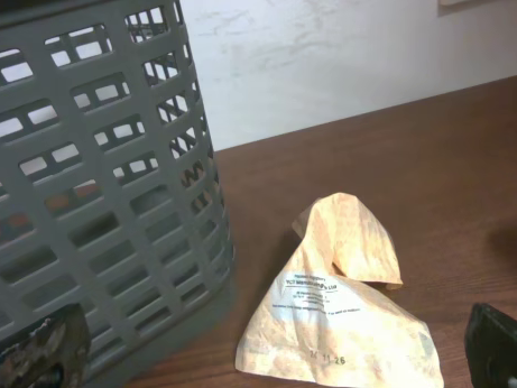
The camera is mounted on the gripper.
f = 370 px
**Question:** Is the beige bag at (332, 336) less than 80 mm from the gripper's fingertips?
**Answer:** No.

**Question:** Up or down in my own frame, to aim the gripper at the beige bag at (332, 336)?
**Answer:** Down.

